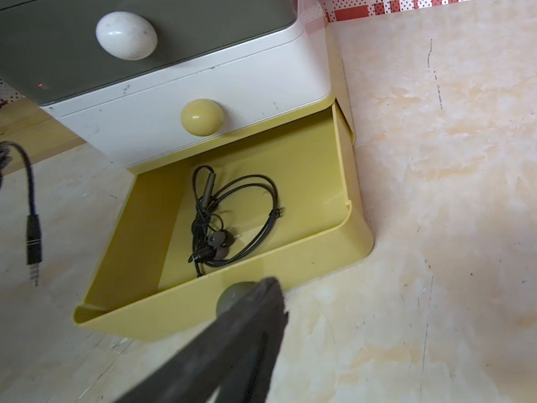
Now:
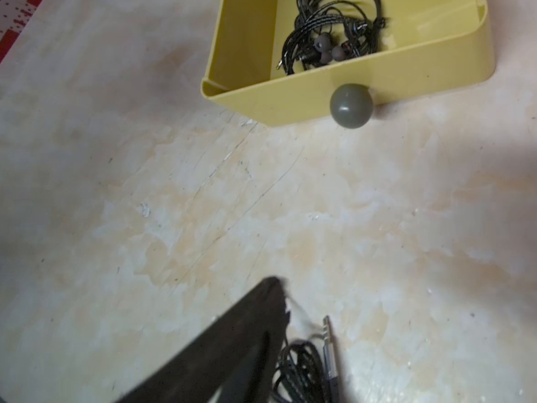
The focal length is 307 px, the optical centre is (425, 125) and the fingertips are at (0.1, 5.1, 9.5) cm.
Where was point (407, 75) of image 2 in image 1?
[295, 265]
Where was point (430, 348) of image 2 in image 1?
out of view
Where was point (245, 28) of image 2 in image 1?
[138, 239]
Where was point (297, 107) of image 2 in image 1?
[183, 314]
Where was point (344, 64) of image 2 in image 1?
[234, 267]
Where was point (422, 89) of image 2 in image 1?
[311, 274]
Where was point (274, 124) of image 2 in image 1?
[154, 339]
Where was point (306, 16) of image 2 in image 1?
[203, 218]
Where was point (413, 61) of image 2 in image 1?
[299, 253]
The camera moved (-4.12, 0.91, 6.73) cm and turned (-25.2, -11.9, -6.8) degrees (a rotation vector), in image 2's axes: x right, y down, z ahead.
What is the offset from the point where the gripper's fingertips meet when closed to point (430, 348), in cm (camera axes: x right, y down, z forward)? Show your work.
Same point in image 1: out of view, so can't triangulate
Depth by eye ≈ 17.7 cm
Right of the camera ≈ 0.3 cm
Down from the camera ≈ 12.0 cm
Offset = (right, down, depth) - fingertips = (0.3, 12.0, 17.7) - (0.1, 5.1, 9.5) = (0.2, 6.9, 8.2) cm
Between the fingers? no
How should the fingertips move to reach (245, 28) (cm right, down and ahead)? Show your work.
Same point in image 1: (138, 239)
Lens distortion: small, but non-square pixels can throw off triangulation
Depth by eye ≈ 25.7 cm
Right of the camera ≈ -15.2 cm
Down from the camera ≈ -7.6 cm
Offset = (right, down, depth) - fingertips = (-15.2, -7.6, 25.7) - (0.1, 5.1, 9.5) = (-15.3, -12.7, 16.2) cm
Between the fingers? no
